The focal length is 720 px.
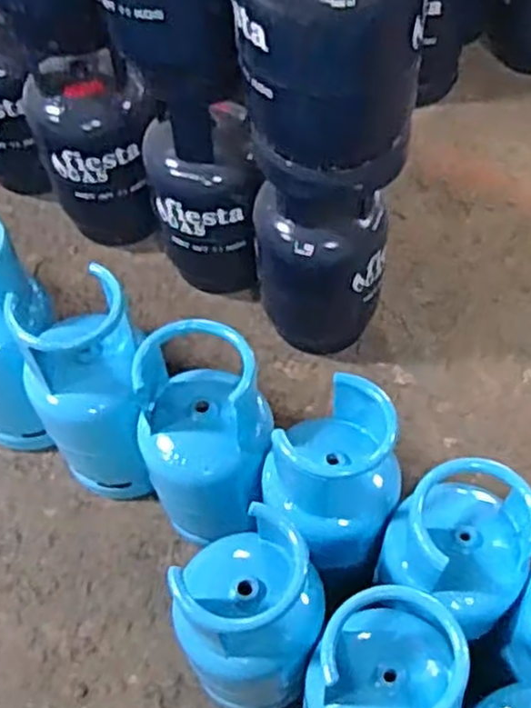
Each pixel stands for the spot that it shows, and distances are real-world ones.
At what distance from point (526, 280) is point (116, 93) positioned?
113.9cm

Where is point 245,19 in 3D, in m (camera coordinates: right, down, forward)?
(-0.025, -0.511, 1.253)

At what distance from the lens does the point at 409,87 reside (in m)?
1.341

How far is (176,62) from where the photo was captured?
1.559 m

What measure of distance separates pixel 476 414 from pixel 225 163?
83.5 centimetres

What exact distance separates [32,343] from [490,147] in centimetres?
164.4

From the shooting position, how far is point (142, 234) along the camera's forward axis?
2162 millimetres

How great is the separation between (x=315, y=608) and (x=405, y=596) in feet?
0.677

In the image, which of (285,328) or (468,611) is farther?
(285,328)

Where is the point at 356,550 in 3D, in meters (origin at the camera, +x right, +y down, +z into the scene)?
(0.171, 0.369, 1.311)

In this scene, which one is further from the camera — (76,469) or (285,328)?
(285,328)

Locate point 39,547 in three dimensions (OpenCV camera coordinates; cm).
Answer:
(-49.2, 42.8, 159.4)

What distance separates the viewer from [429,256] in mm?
2069

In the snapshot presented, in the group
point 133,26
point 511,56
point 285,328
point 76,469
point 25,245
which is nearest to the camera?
point 133,26

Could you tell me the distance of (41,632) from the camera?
149.7cm

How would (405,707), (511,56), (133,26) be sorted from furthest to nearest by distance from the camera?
(511,56) → (133,26) → (405,707)

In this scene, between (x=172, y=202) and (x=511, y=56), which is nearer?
(x=172, y=202)

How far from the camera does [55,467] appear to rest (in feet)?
5.597

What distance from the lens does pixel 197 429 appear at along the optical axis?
4.385 ft

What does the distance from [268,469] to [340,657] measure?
0.363 metres

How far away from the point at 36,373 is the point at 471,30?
187.3cm

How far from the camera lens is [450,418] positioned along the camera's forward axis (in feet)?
5.794

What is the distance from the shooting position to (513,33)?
2448 millimetres
